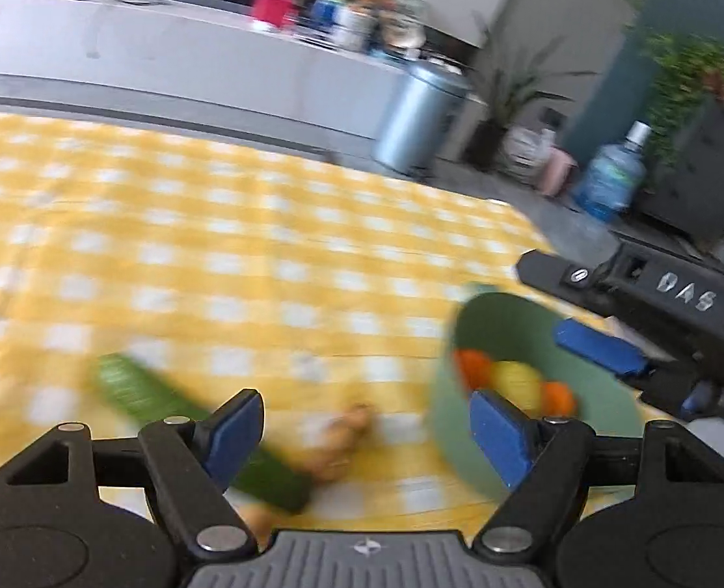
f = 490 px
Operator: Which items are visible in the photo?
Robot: The photo shows a checked tablecloth, a long green vegetable, a piece of ginger-like root, a container holding round items, a metallic bin, a large plastic bottle, plants and parts of a robotic gripper.
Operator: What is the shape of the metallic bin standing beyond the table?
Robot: The metallic bin is cylindrical.
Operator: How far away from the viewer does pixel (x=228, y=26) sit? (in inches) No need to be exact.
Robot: 55
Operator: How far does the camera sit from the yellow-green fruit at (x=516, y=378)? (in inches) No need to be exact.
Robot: 14
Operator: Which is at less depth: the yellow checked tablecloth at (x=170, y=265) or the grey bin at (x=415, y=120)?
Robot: yellow checked tablecloth
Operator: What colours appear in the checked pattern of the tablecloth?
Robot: Yellow and white
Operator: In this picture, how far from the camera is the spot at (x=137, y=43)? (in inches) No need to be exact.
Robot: 53
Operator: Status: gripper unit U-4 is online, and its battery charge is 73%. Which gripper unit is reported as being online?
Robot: The gripper unit reported as being online is U-4.
